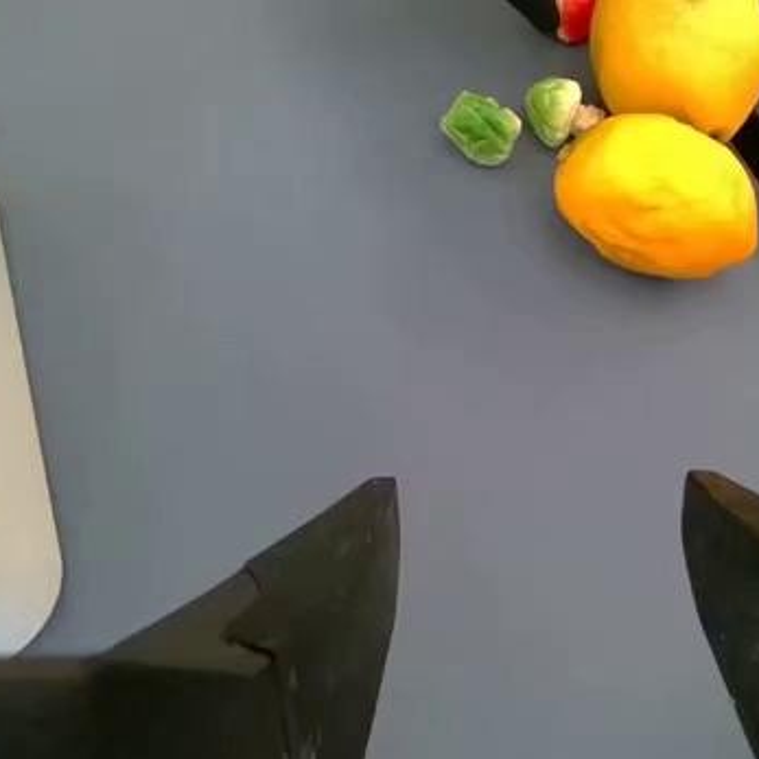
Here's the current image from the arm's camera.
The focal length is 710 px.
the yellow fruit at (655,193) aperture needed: 52 mm
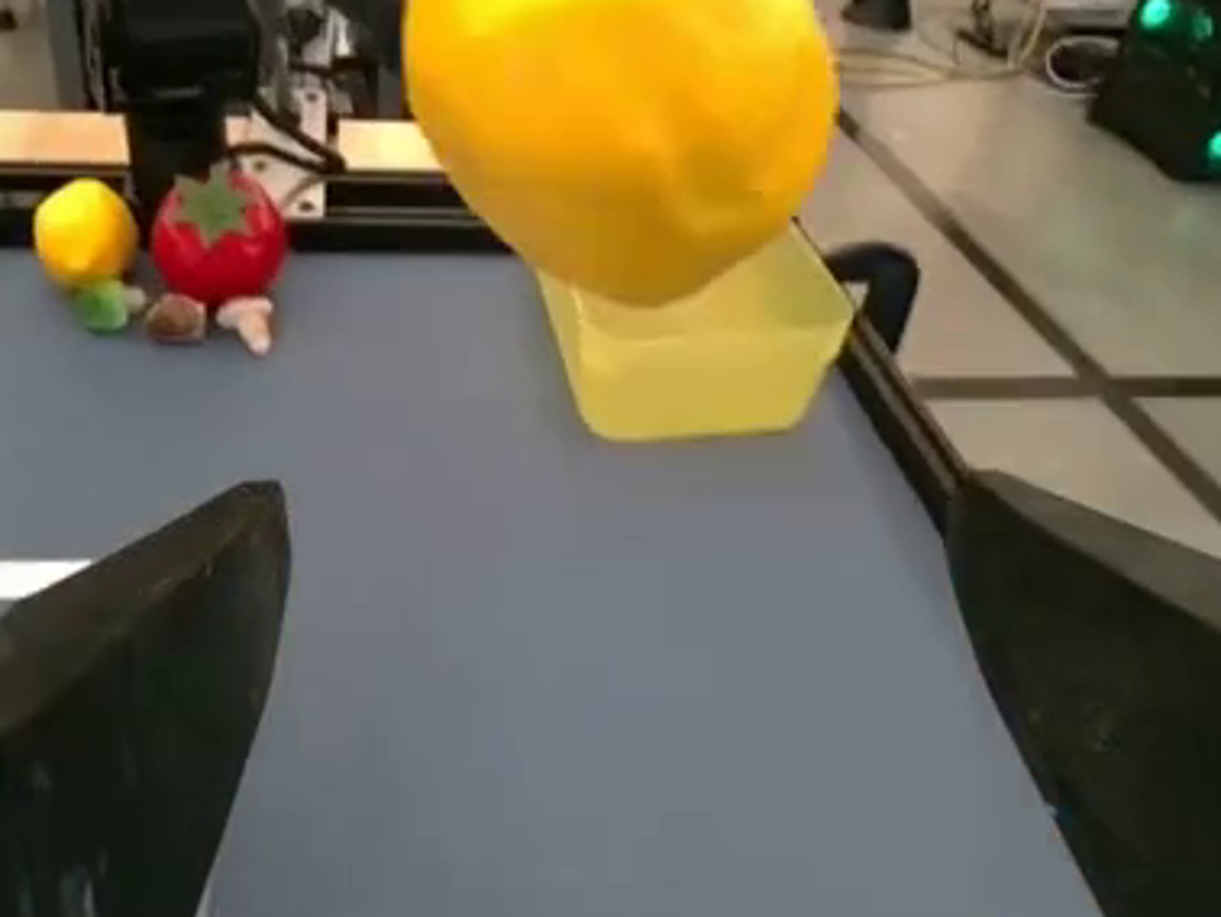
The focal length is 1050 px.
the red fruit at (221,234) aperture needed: 67 mm
